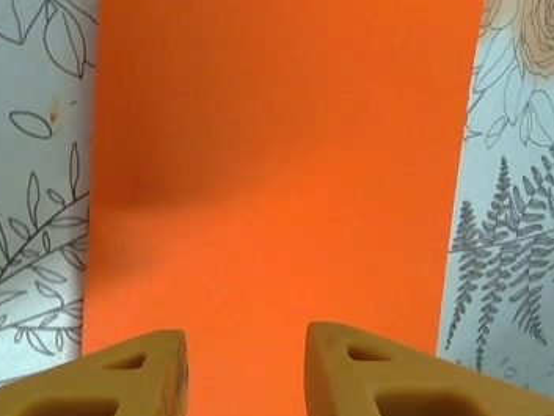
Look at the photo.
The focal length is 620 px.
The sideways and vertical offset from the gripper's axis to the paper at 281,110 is 7 millimetres to the right and 22 millimetres up.
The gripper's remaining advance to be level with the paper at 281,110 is 41 millimetres.
